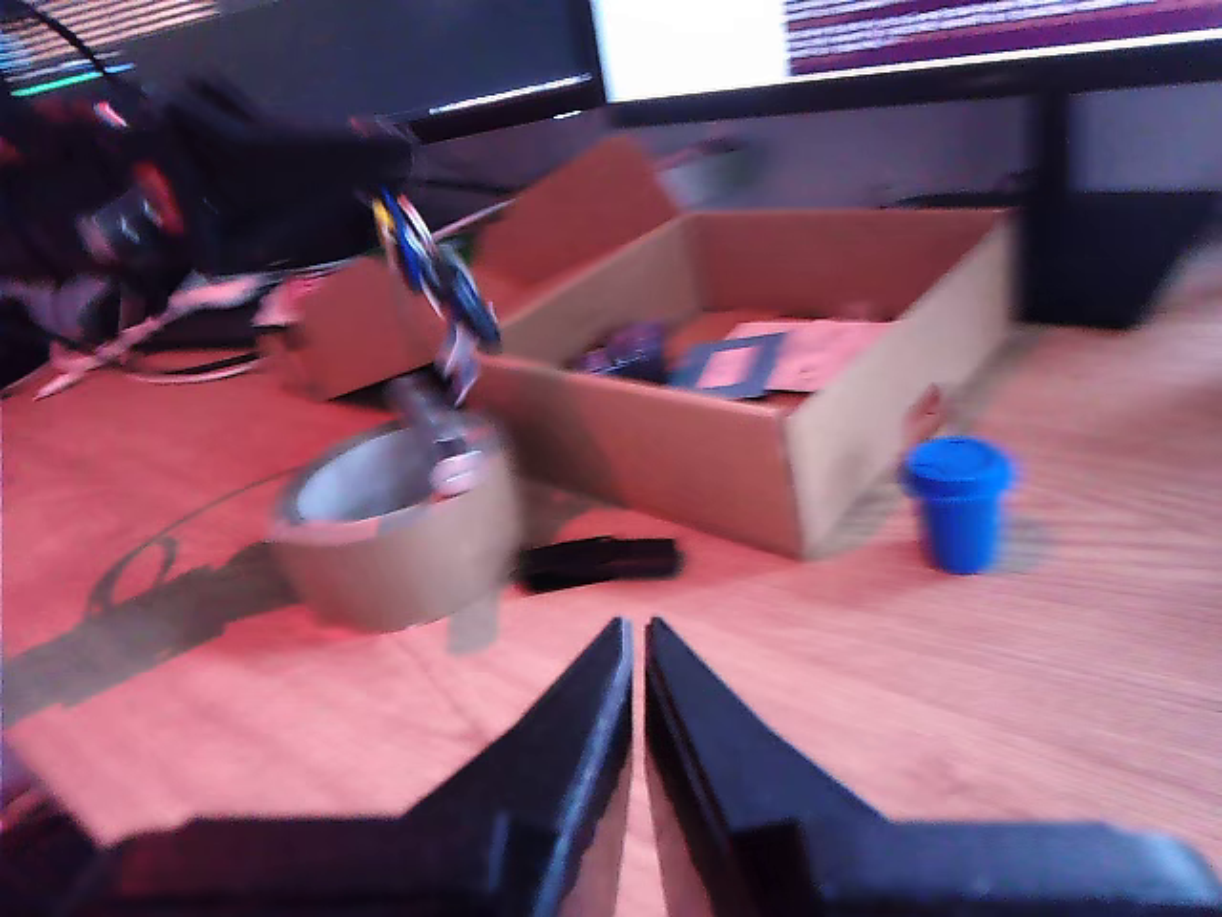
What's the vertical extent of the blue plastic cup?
44 mm

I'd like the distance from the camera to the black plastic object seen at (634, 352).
480 mm

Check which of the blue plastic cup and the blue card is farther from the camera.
The blue card

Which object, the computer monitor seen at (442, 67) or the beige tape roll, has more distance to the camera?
The computer monitor

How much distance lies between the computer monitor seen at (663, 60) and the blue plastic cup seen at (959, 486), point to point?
406 mm

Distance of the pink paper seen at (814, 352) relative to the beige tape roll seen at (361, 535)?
267 mm

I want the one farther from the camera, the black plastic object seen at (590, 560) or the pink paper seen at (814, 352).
The pink paper

